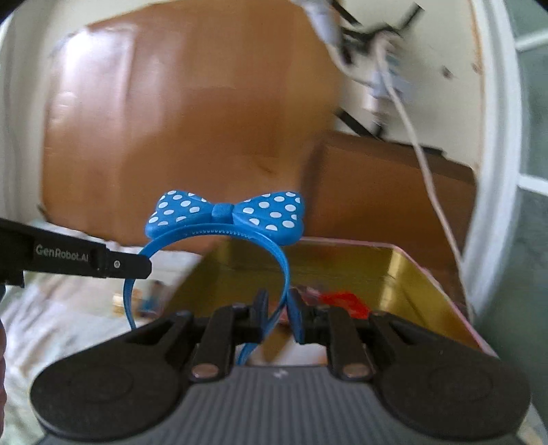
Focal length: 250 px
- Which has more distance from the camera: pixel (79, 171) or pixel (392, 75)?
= pixel (79, 171)
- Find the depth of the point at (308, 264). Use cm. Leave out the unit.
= 41.9
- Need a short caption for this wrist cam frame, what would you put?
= Blue polka dot bow headband by an open box
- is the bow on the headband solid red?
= No, the bow is blue with white dots.
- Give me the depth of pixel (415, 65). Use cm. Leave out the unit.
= 35.3
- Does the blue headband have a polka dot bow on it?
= Yes, with white dots
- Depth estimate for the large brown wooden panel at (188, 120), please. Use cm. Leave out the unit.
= 39.9
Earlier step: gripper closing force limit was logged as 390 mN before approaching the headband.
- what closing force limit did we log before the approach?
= The logged closing force limit was 390 mN.
